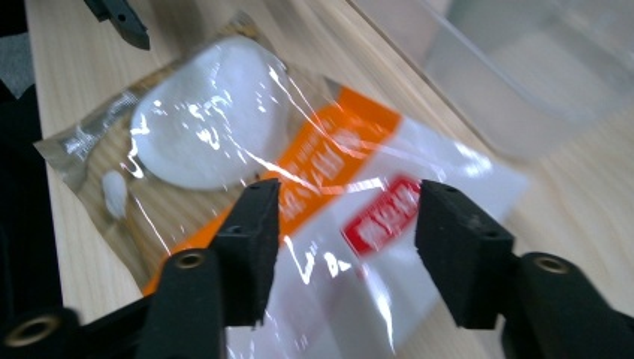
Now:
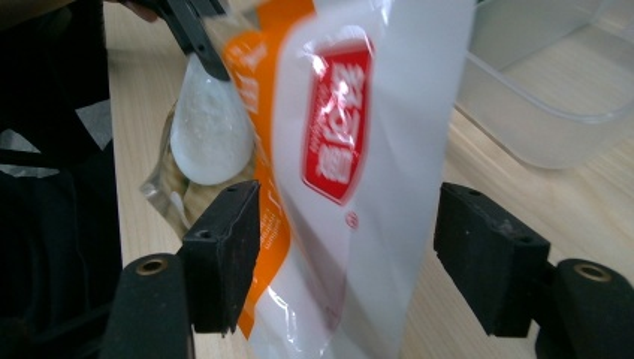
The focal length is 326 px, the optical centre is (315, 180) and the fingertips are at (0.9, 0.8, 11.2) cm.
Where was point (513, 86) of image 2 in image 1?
[499, 71]
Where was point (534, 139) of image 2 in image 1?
[510, 129]
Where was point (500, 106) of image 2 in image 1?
[481, 92]
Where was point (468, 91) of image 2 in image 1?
[447, 70]
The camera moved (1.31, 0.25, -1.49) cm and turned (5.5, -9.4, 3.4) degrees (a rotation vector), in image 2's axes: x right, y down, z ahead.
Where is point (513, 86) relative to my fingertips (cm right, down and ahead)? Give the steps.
Same point in image 1: (499, 71)
Lens distortion: small
Without the rotation = (499, 71) rotated by (-5.5, 9.4, -3.4) degrees = (563, 82)
Disparity in x = 563 − 513 = 50 px
Pixels from centre = 563 − 315 = 248 px
Depth = (focal length × move right − pixels from centre × move ahead) ÷ disparity = (326 × 1.31 − 248 × (-1.49)) ÷ 50 = (427.06 − (-369.52)) ÷ 50 = 796.58 ÷ 50 = 15.9 cm
Right of the camera ≈ 9.8 cm
Down from the camera ≈ -4.7 cm
Offset = (right, down, depth) − fingertips = (9.8, -4.7, 15.9) − (0.9, 0.8, 11.2) = (8.9, -5.5, 4.7) cm
If I closed now, would that point be between the fingertips? no
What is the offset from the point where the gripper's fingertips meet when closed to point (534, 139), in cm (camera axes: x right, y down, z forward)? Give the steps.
Same point in image 1: (510, 129)
Lens distortion: small
Without the rotation = (510, 129) rotated by (-5.5, 9.4, -3.4) degrees = (585, 142)
Disparity in x = 585 − 534 = 51 px
Pixels from centre = 585 − 315 = 270 px
Depth = (focal length × move right − pixels from centre × move ahead) ÷ disparity = (326 × 1.31 − 270 × (-1.49)) ÷ 51 = (427.06 − (-402.3)) ÷ 51 = 829.36 ÷ 51 = 16.3 cm
Right of the camera ≈ 11.1 cm
Down from the camera ≈ -2.1 cm
Offset = (right, down, depth) − fingertips = (11.1, -2.1, 16.3) − (0.9, 0.8, 11.2) = (10.2, -2.9, 5.1) cm
If I closed now, would that point be between the fingertips? no
